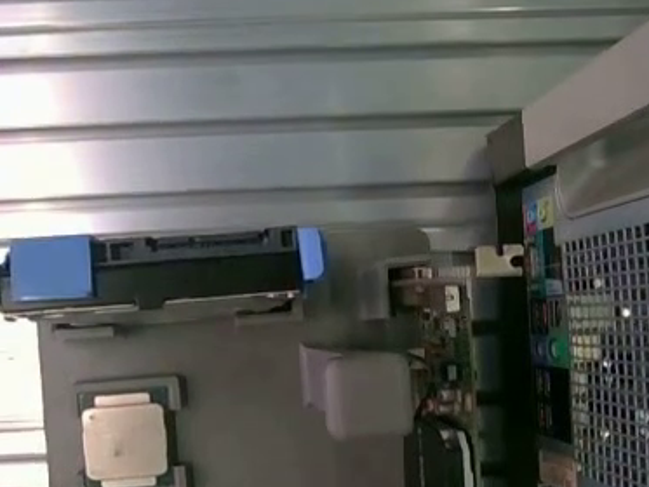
Operator: Tell me the distance from the viewpoint to the point at (181, 77). In m, please. No need to be exact.
Robot: 0.39 m
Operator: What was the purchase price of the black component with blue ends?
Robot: The purchase price cannot be determined from the photo.
Operator: Which one is closer up, the square silvery processor chip at pixel (126, 440) or the point at (322, 80)?
Robot: the square silvery processor chip at pixel (126, 440)
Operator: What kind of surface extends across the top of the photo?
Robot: It is a shiny, silvery metal surface with parallel grooves.
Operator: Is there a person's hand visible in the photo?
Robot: No, there is no hand visible in the photo.
Operator: how far is the grey holder tray at pixel (244, 390) from the point at (604, 100) in real life
In m, please. No need to be exact.
Robot: 0.22 m
Operator: Of the point at (604, 100) and the grey holder tray at pixel (244, 390), is the latter farther from the camera?
Robot: yes
